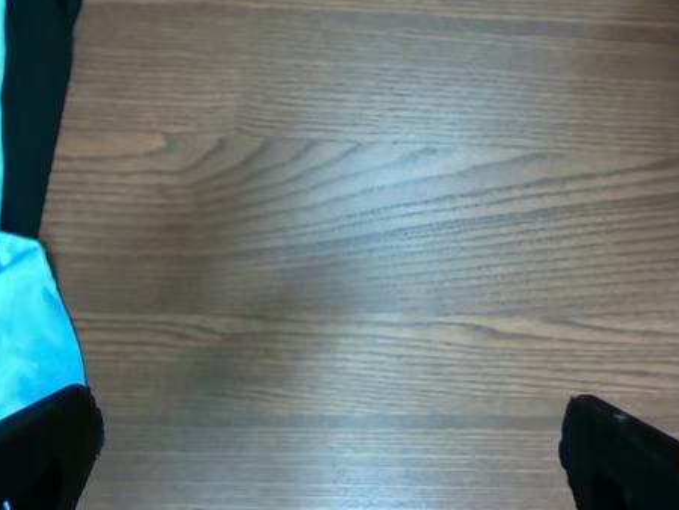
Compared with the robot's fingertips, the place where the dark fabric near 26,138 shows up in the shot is higher.
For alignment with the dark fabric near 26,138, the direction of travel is left.
